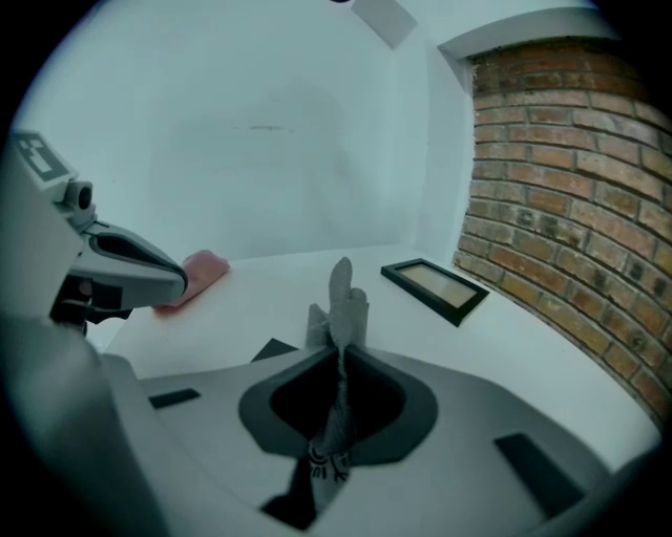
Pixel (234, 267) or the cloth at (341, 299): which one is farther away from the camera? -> pixel (234, 267)
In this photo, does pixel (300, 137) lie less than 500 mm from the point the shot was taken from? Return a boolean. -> true
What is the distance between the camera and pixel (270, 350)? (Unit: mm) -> 116 mm
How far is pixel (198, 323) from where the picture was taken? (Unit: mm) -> 144 mm
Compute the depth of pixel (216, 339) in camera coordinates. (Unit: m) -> 0.131 m
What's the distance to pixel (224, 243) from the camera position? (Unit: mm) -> 364 mm
